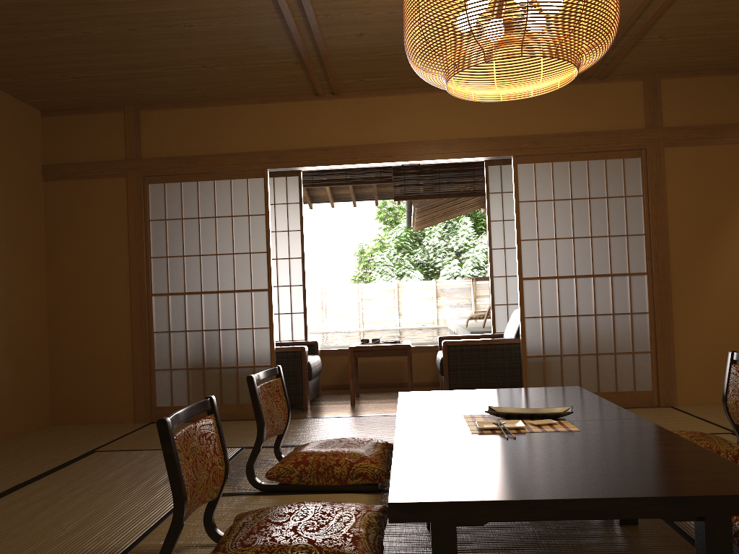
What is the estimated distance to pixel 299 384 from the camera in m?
5.29

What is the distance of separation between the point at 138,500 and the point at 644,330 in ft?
22.7

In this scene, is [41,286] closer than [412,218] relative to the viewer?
Yes

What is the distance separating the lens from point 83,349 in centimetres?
505

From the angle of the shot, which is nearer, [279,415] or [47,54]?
[279,415]

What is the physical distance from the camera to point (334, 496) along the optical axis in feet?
9.42

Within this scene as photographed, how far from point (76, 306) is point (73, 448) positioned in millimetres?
1335

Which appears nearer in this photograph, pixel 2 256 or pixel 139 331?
pixel 2 256

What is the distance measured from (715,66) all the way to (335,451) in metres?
4.01

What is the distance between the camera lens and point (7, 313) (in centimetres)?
456

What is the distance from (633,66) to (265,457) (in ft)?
12.2

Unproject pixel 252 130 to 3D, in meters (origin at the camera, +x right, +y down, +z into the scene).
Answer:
(-0.92, -1.25, 5.00)

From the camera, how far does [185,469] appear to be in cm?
197

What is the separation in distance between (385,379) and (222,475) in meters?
4.34

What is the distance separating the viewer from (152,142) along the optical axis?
5.04 metres

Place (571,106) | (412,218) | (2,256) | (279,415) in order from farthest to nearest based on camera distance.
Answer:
(412,218) → (571,106) → (2,256) → (279,415)

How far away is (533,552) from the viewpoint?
2148 mm

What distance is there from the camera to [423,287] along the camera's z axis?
12.6 metres

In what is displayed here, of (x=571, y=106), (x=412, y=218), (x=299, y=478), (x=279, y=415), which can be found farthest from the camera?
(x=412, y=218)

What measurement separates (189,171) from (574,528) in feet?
12.7

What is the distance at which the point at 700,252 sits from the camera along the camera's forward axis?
4.77 m

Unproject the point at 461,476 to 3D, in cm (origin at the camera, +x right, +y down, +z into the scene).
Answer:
(26, 53, 182)

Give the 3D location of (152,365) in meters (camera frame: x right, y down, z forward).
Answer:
(-1.70, 0.59, 5.02)
